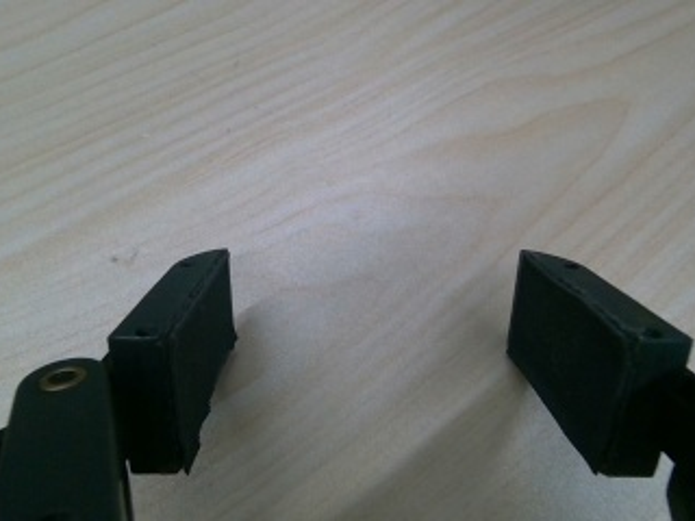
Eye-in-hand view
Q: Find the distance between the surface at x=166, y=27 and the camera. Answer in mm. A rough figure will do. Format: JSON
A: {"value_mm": 154}
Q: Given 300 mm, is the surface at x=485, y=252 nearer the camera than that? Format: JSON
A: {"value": true}
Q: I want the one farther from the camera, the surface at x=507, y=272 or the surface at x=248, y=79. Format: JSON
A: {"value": "surface at x=248, y=79"}
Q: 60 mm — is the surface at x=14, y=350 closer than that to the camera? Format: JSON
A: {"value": false}
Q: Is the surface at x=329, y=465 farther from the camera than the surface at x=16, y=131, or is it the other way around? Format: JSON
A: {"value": "surface at x=16, y=131"}
